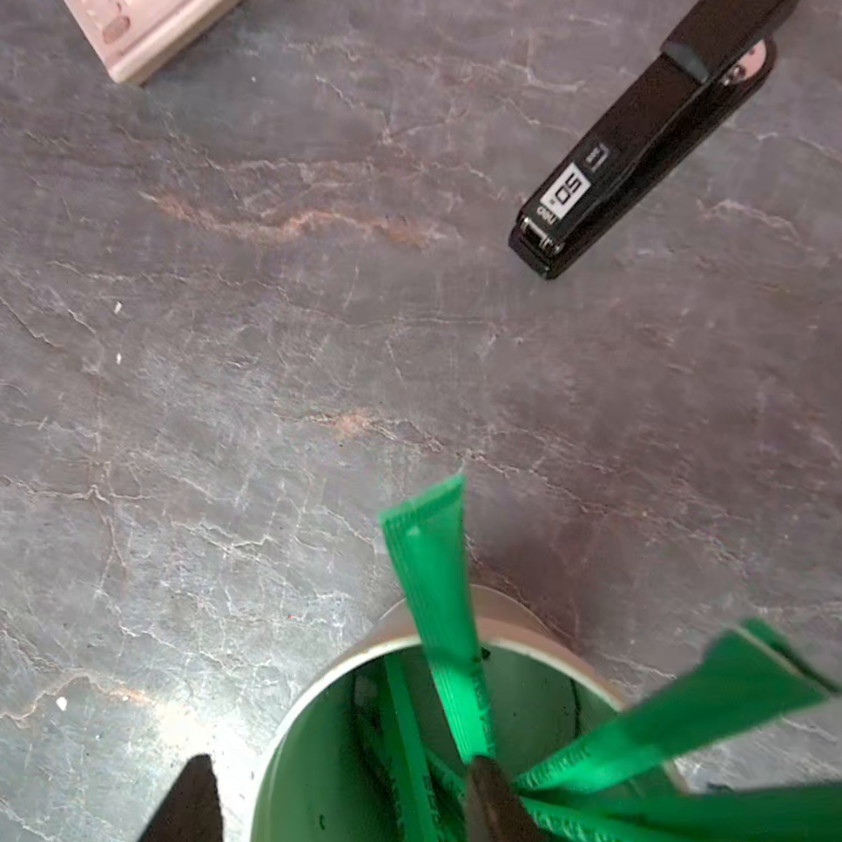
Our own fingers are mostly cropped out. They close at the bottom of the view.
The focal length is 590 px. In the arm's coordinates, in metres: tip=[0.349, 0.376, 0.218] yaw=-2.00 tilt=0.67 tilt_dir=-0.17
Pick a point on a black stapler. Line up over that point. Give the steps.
Black stapler: at (714, 64)
Going straight down, the gripper lands at: (432, 652)
Offset right in the picture: about 0.127 m
Offset up in the picture: about 0.232 m
Picture right, in the arm's axes = (cos(yaw), sin(yaw)) = (cos(-2.00), sin(-2.00)) = (-0.416, -0.909)
Picture up, in the arm's axes = (-sin(yaw), cos(yaw)) = (0.909, -0.416)
Move = offset right * picture right + offset up * picture up = 0.127 * (-0.416, -0.909) + 0.232 * (0.909, -0.416) = (0.158, -0.212) m
Goal = tip + move = (0.349, 0.376) + (0.158, -0.212) = (0.507, 0.164) m
Distance to move = sqrt(0.158^2 + (-0.212)^2) = 0.264 m
Lined up before moving (within 0.02 m)? 0.264 >= 0.02, so no
